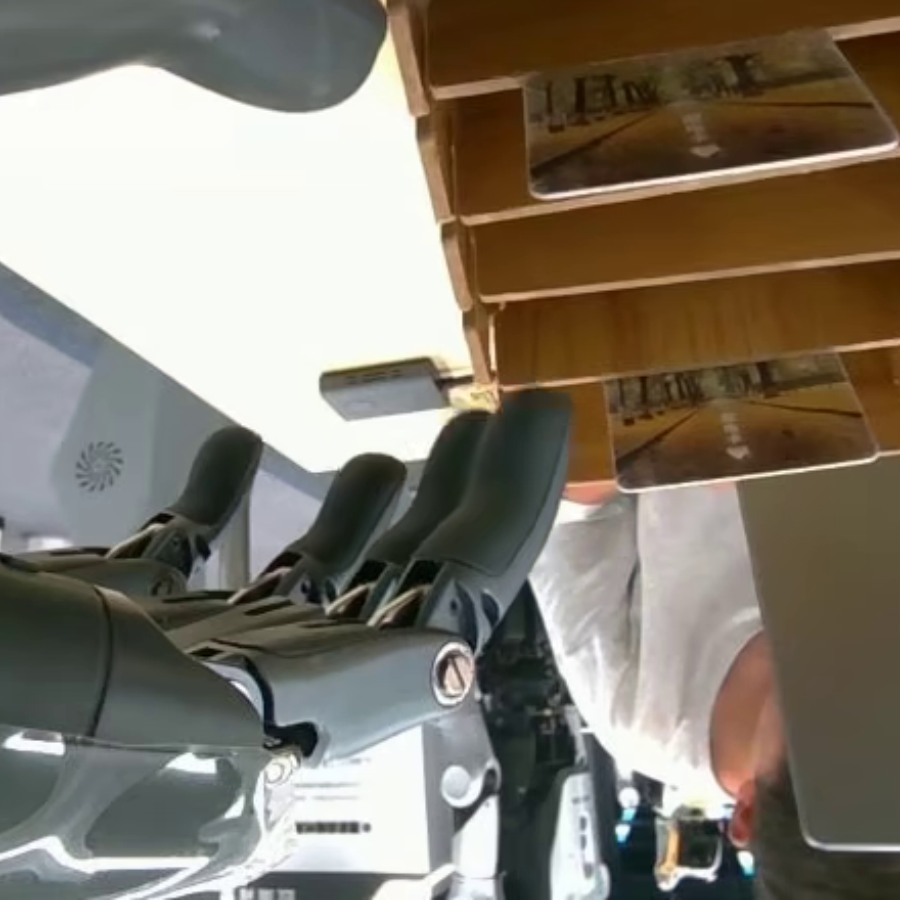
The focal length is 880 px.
Taking its longest dimension, the card near [766, 418] measures about 0.053 meters.
